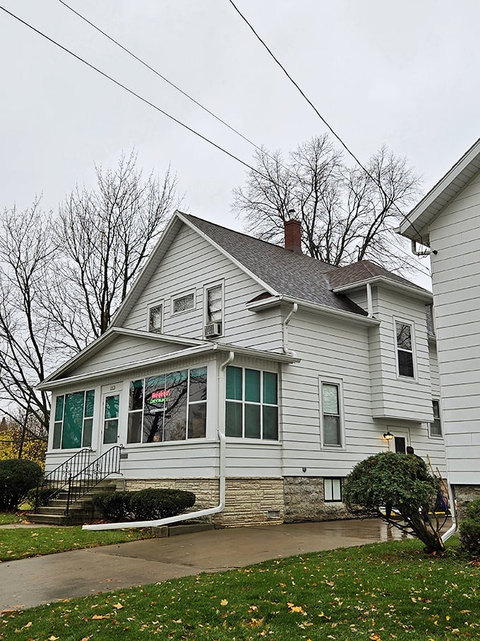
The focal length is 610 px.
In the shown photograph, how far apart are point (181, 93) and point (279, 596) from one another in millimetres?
8491

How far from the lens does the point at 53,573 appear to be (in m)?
8.38

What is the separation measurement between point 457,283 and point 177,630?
7657 mm

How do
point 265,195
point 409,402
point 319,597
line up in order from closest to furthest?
point 319,597 → point 409,402 → point 265,195

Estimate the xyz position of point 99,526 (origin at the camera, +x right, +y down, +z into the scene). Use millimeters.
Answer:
(-2969, 4346, 12781)

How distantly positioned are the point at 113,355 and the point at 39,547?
7.95m

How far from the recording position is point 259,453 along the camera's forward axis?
14.6 m

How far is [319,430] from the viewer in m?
15.9

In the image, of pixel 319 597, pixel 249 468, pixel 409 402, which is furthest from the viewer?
pixel 409 402

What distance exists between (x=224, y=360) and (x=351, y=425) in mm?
4735

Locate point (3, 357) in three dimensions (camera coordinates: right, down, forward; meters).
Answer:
(-9.51, 1.48, 24.42)

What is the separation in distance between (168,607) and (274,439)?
8990 millimetres

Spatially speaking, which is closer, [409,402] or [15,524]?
[15,524]

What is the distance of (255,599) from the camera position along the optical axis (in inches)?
248

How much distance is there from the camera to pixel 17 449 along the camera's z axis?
3381 cm

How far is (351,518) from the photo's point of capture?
16047mm

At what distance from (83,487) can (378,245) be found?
21.1m

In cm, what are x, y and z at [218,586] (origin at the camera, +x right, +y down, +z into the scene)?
(-24, 302, 689)

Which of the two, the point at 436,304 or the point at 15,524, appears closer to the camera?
the point at 436,304

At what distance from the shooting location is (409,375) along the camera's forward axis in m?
18.1

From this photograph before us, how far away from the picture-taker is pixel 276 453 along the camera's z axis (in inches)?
588

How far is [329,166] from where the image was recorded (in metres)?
33.6
